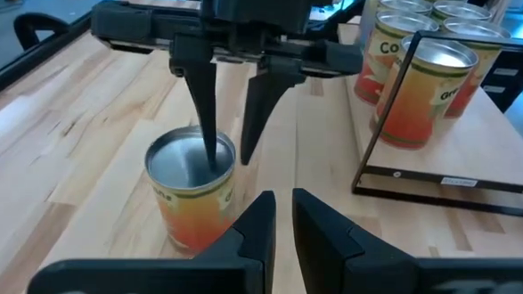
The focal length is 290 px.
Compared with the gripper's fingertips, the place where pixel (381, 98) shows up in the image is higher.
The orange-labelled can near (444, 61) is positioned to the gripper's right.
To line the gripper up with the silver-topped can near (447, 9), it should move 0.23 meters to the right and 0.10 meters up.
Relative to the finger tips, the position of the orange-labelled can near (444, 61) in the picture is higher.
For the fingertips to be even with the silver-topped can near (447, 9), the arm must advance 0.31 meters.
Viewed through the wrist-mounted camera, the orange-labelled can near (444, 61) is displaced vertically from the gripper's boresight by 0.04 meters up.
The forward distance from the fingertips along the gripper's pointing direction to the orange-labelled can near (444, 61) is 0.17 meters.
